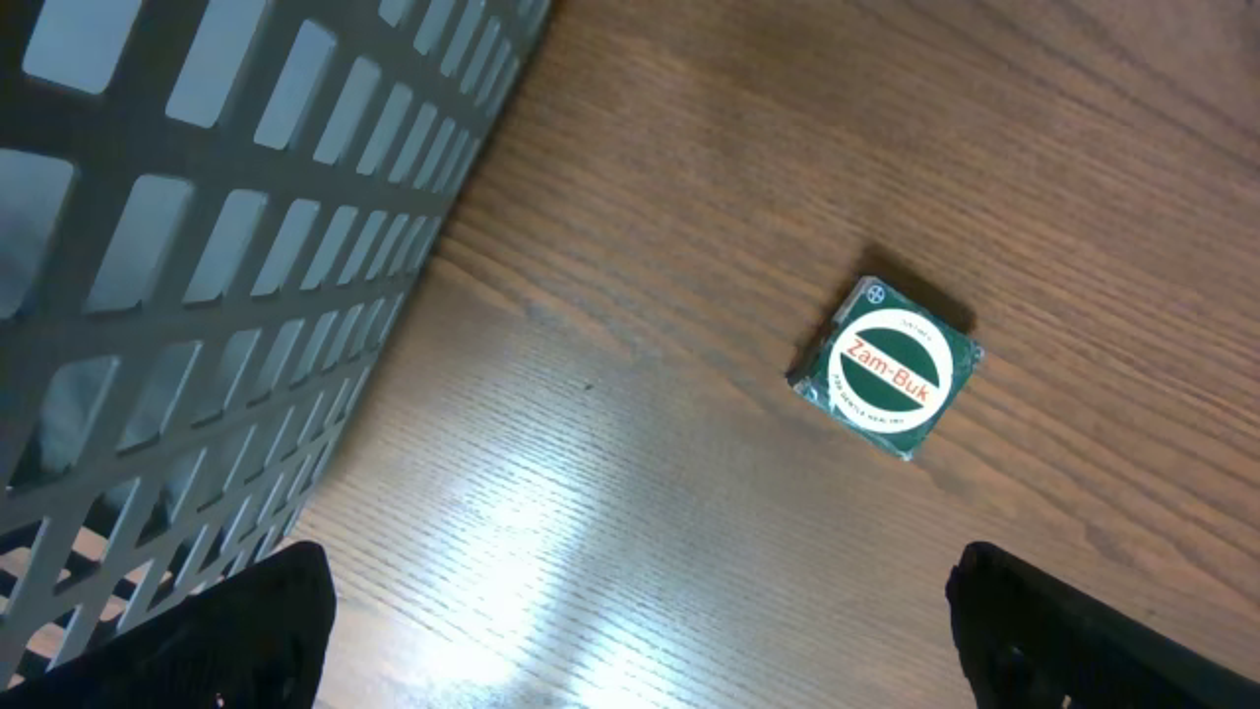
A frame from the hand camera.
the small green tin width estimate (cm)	6.2
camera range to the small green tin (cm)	28.6
